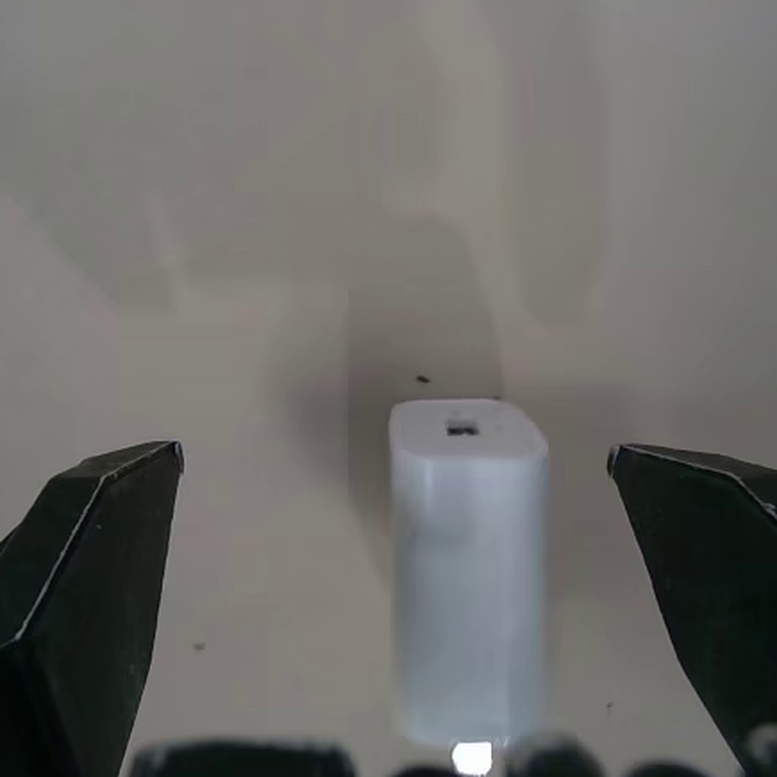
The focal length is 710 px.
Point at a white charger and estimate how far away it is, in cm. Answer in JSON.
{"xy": [470, 570], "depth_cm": 10.7}
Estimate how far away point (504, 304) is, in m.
0.133
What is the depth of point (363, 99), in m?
0.126
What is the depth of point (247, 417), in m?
0.139
